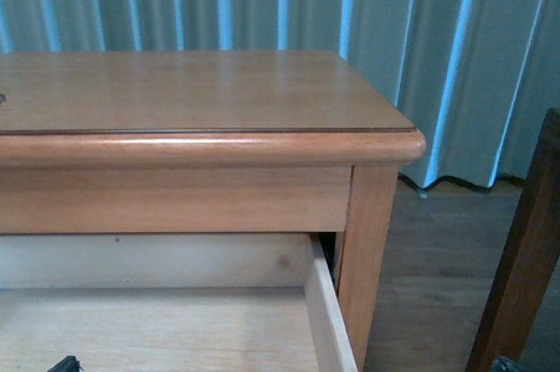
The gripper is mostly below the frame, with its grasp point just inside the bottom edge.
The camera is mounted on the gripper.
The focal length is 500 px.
how far ahead of the gripper tips is the drawer @ (206, 339) along its axis
[mm]
=> 294 millimeters
Which direction and how far sideways to align the fingertips with the drawer @ (206, 339)? [mm]
=> 35 millimeters left
